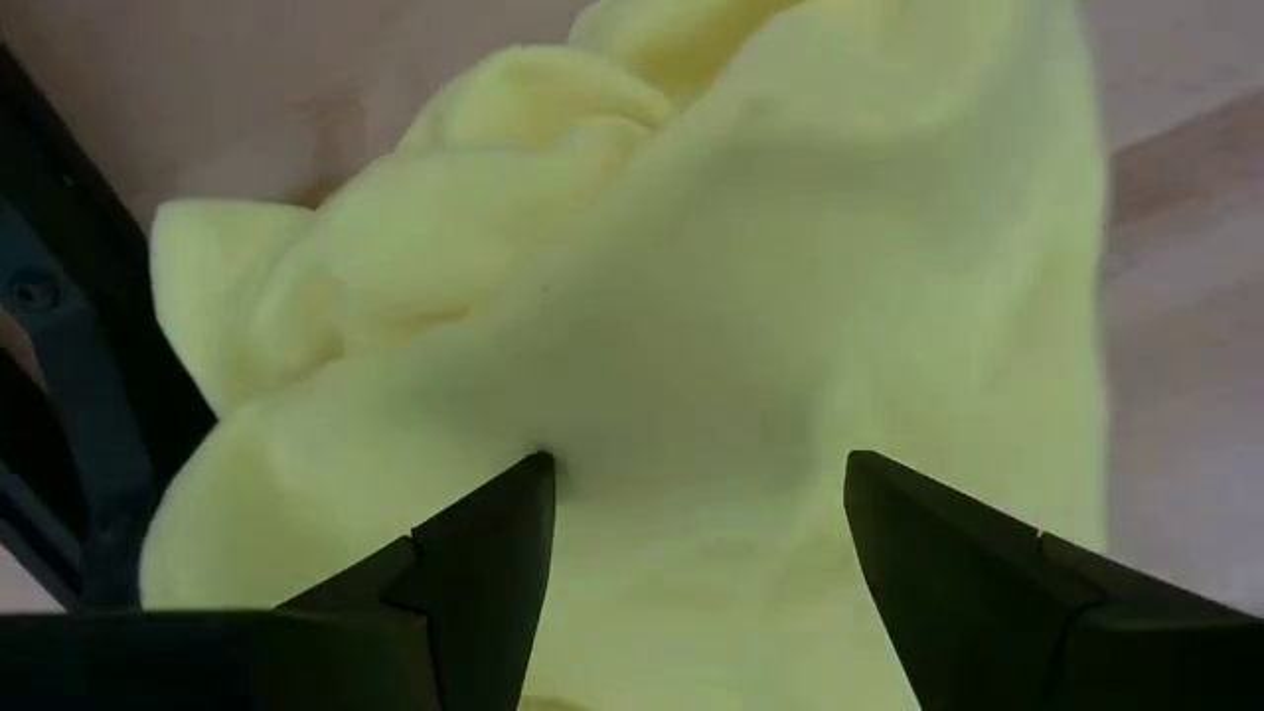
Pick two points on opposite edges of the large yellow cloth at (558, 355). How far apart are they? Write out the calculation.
True size ≈ 22.0 cm
Edges: (178, 355), (1097, 355)
Size in the image = 1097 − 178 = 919 px
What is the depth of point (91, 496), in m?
0.167
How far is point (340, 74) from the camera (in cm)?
15.7
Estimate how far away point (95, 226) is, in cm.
15.8
